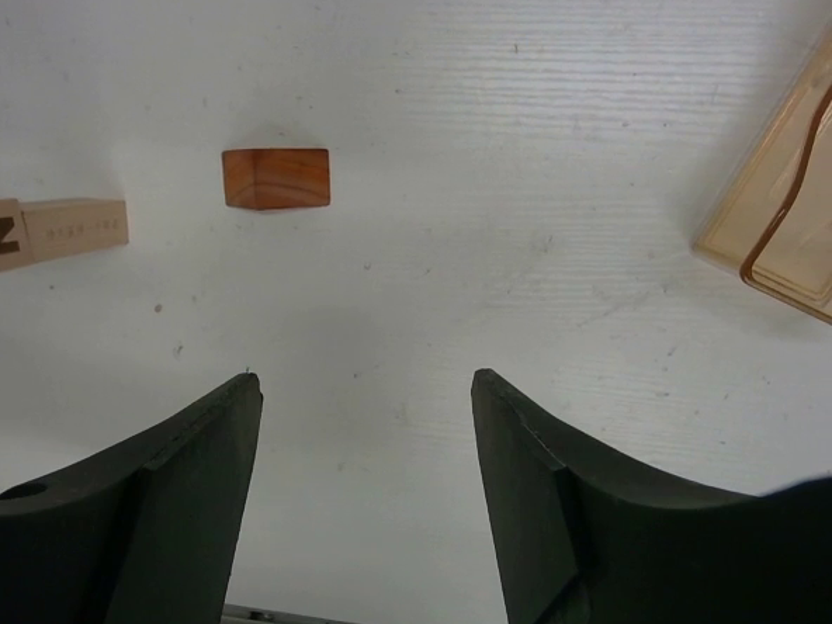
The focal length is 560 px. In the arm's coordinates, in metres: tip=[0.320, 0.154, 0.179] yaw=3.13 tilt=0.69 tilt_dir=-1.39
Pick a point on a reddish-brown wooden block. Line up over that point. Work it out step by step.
Reddish-brown wooden block: at (262, 179)
Spot straight below the gripper: (422, 287)
Gap right in the picture ≈ -0.076 m
Gap up in the picture ≈ 0.058 m
Picture right, in the arm's axes = (cos(yaw), sin(yaw)) = (cos(3.13), sin(3.13)) = (-1.000, 0.012)
Picture up, in the arm's axes = (-sin(yaw), cos(yaw)) = (-0.012, -1.000)
Move = gap right × picture right + gap up × picture up = -0.076 × (-1.000, 0.012) + 0.058 × (-0.012, -1.000) = (0.075, -0.059) m
New position = tip + move = (0.320, 0.154) + (0.075, -0.059) = (0.395, 0.095) m
Length of the move = √(0.075² + (-0.059)²) = 0.095 m
Lined up before the move (within 0.02 m)? 0.095 ≥ 0.02, so no
